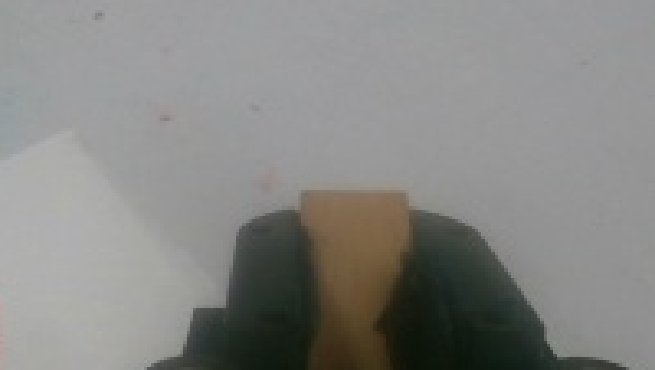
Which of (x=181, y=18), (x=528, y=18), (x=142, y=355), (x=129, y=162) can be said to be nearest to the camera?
(x=142, y=355)

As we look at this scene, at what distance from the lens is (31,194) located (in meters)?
0.220

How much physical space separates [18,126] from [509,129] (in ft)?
0.571

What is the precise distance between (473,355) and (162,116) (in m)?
0.192

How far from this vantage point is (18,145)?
231 millimetres

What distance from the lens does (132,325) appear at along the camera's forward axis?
19.9cm

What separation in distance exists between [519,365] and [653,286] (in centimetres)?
18.3

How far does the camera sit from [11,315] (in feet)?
0.639

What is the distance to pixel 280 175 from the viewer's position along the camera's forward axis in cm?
24.0

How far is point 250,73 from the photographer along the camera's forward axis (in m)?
0.267

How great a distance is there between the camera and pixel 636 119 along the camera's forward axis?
0.933 ft

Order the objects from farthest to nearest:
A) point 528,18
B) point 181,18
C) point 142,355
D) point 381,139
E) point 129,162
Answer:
point 528,18 > point 181,18 > point 381,139 > point 129,162 > point 142,355

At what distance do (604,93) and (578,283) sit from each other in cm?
9.3

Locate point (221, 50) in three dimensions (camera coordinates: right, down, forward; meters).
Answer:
(-0.040, -0.050, 0.272)

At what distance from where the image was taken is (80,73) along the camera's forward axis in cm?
25.4

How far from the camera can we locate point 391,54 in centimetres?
28.5

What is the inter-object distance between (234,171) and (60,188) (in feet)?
0.183

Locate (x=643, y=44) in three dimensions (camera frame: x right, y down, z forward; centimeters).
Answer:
(13.3, -5.9, 31.3)

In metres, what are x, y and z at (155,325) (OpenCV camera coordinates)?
(-0.049, 0.040, 0.200)

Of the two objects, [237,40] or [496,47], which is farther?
[496,47]

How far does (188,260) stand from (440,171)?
0.307 feet

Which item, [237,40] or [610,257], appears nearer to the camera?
[610,257]

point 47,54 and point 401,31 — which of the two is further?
point 401,31
